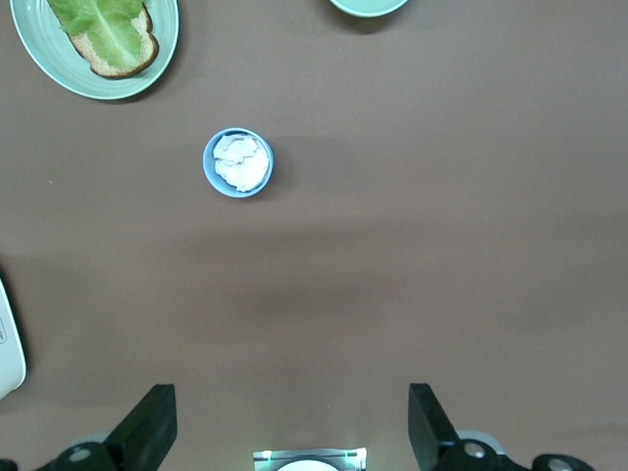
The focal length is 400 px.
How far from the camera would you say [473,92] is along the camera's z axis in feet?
1.76

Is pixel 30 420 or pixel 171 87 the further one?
pixel 30 420

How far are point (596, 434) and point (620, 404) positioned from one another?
0.224 feet

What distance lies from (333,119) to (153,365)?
47.3 centimetres

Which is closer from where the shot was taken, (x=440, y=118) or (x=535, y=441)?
(x=440, y=118)

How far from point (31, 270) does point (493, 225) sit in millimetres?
693

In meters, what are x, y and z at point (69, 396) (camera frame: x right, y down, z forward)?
(-0.402, 0.266, 0.647)

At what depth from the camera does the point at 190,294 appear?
1.981 ft

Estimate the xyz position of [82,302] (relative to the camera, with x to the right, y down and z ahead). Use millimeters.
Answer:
(-356, 104, 606)

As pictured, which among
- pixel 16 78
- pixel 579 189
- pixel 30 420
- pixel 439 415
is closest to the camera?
pixel 439 415

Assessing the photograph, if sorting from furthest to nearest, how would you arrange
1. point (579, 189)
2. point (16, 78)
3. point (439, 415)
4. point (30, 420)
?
point (30, 420) > point (579, 189) > point (16, 78) > point (439, 415)

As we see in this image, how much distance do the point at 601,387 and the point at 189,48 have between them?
0.83 meters

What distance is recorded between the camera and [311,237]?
0.58 metres

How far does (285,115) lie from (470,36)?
265mm

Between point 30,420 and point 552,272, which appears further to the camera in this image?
point 30,420

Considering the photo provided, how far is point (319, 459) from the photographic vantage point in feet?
2.23

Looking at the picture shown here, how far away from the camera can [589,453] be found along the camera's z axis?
26.83 inches

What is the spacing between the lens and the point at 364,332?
621mm

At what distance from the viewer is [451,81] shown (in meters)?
0.53

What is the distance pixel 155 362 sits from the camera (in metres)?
0.63

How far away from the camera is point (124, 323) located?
614mm

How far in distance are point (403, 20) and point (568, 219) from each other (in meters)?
0.37

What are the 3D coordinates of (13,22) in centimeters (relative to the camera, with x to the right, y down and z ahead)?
(-38.2, -27.0, 51.1)
